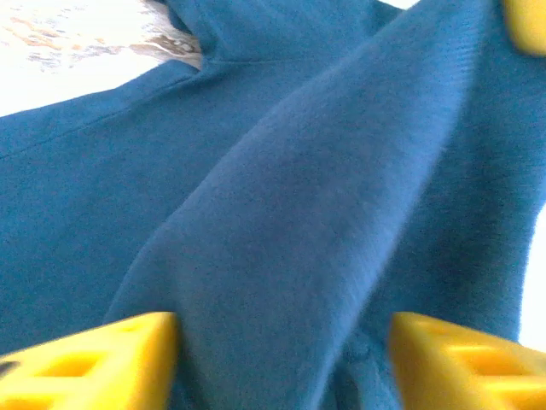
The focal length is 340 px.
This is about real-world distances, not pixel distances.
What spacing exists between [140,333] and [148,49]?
0.674 ft

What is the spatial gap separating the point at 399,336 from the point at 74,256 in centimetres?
15.6

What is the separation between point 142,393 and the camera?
77 mm

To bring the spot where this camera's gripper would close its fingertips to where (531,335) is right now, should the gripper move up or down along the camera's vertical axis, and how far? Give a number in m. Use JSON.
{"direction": "down", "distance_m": 0.052}

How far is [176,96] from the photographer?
0.670 feet

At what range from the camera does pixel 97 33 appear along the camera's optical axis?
0.714 feet

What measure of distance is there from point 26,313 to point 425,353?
172mm

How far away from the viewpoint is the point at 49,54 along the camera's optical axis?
204 mm

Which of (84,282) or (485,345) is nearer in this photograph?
(485,345)

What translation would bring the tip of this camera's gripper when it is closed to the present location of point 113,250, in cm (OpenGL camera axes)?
(-8.6, 1.2, -8.0)

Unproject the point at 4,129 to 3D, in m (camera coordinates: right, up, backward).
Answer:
(-0.145, 0.041, -0.176)

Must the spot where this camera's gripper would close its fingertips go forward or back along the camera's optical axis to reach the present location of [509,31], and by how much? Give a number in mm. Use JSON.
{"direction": "back", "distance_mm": 34}

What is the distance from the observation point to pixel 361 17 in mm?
259

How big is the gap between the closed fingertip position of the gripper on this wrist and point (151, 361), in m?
0.034

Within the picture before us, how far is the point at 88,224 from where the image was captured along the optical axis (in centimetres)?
17.3

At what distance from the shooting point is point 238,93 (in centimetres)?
21.1

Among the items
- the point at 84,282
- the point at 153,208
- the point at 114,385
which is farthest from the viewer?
the point at 153,208

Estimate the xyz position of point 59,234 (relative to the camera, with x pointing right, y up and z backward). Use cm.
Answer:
(-11.0, -1.5, -16.8)

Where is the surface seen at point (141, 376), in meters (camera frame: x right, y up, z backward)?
(-0.031, -0.039, -0.076)

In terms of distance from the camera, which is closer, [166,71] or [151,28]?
[166,71]

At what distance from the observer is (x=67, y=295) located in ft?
0.532

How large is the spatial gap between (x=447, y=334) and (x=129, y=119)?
19.2 centimetres

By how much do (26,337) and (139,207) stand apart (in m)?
0.079

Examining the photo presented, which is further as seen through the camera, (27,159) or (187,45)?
(187,45)

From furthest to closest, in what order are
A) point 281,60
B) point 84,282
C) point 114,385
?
point 281,60, point 84,282, point 114,385

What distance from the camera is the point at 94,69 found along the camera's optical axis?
0.685 ft

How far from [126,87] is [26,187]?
0.261 ft
